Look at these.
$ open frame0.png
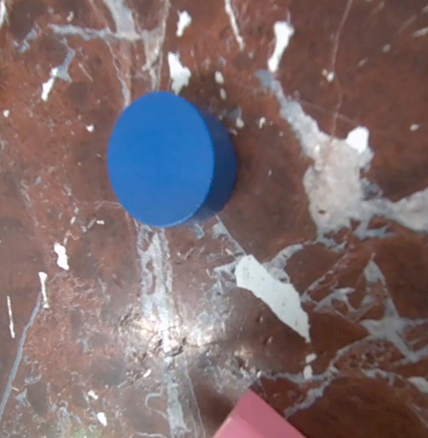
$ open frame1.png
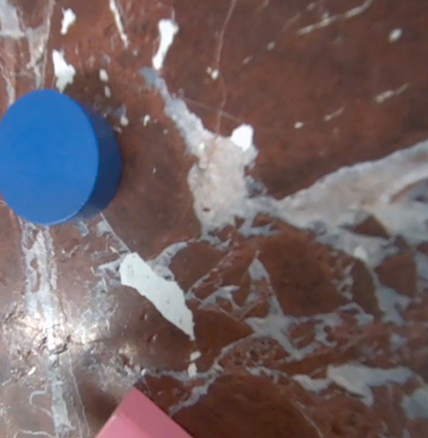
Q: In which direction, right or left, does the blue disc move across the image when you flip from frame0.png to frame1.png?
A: left
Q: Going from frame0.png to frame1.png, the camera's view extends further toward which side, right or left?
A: right
